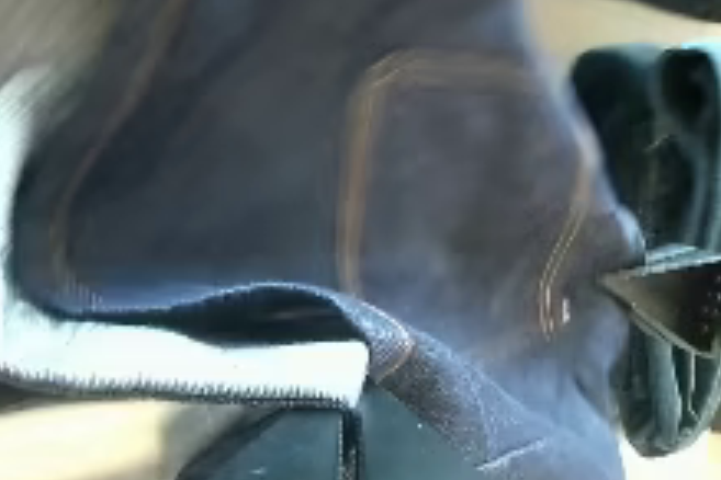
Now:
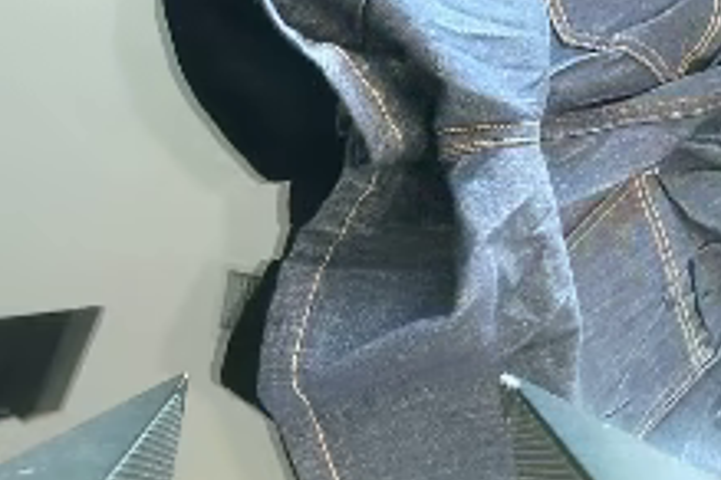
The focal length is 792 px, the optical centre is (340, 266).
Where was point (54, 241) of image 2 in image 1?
out of view
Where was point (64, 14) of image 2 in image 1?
out of view
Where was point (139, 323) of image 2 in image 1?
out of view
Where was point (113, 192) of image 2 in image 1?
out of view
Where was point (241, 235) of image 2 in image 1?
out of view
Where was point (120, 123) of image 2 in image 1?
out of view
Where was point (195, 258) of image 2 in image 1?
out of view
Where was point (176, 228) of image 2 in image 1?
out of view
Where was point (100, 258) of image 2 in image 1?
out of view
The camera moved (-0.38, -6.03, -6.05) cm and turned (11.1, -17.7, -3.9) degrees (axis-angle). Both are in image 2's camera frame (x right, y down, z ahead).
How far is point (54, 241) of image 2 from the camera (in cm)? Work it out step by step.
In image 1: out of view, so can't triangulate
Depth by eye: about 25.8 cm
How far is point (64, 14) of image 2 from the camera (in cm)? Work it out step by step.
In image 1: out of view, so can't triangulate
Depth by eye: about 25.9 cm
